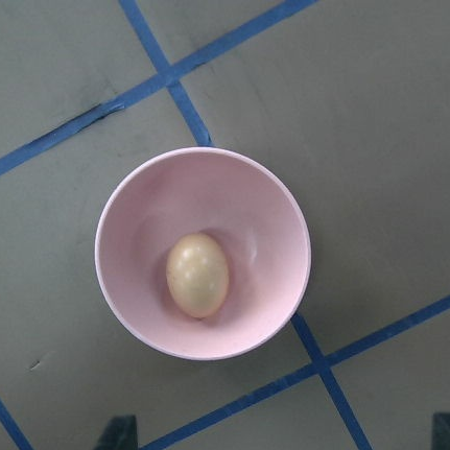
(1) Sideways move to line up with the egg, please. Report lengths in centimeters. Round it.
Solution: It's 4 cm left.
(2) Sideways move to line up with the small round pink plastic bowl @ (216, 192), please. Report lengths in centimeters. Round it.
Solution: It's 3 cm left.
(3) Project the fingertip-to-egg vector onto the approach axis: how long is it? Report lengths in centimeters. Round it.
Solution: About 17 cm, forward only.
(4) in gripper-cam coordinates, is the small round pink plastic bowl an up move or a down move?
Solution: Up in the wrist-cam view.
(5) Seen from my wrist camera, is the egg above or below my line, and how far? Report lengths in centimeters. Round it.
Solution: Target offset 3 cm up.
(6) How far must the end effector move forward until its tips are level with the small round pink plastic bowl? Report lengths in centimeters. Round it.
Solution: Looks like 19 cm.
